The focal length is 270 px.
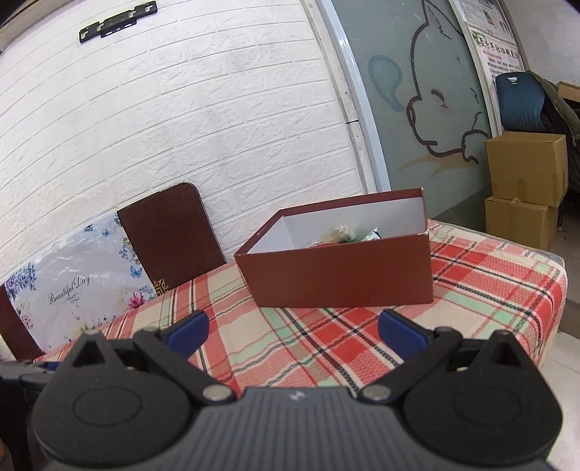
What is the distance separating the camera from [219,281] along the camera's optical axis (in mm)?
566

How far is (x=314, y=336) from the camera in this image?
0.338 m

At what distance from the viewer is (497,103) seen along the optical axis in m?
0.954

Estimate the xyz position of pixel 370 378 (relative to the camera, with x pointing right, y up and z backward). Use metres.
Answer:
(0.072, -0.126, -0.238)

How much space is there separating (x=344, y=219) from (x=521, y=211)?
91.3cm

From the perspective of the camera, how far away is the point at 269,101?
0.646 m

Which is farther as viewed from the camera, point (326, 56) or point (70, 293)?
point (326, 56)

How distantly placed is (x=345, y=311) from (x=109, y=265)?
22.37 inches

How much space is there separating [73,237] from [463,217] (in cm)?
141.1

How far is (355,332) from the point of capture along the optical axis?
31.5 centimetres

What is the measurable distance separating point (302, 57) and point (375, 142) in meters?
0.346

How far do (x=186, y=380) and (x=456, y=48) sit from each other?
58.00 inches

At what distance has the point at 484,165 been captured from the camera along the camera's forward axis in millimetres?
1043

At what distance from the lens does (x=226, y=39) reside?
0.550 metres

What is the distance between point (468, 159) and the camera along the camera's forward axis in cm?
98.4

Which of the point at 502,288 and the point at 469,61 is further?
the point at 469,61

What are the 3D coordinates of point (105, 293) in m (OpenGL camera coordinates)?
(-0.493, -0.111, -0.563)

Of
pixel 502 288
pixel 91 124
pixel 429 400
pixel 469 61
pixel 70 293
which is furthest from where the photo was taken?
pixel 469 61

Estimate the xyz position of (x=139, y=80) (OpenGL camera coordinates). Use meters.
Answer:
(-0.399, 0.431, -0.496)

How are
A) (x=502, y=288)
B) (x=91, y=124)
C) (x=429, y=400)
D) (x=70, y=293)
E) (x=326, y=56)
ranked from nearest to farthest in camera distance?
(x=429, y=400) < (x=502, y=288) < (x=91, y=124) < (x=70, y=293) < (x=326, y=56)

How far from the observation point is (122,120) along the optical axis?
509 mm

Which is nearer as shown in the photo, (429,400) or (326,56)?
(429,400)

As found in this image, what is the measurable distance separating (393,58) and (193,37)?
0.662 m
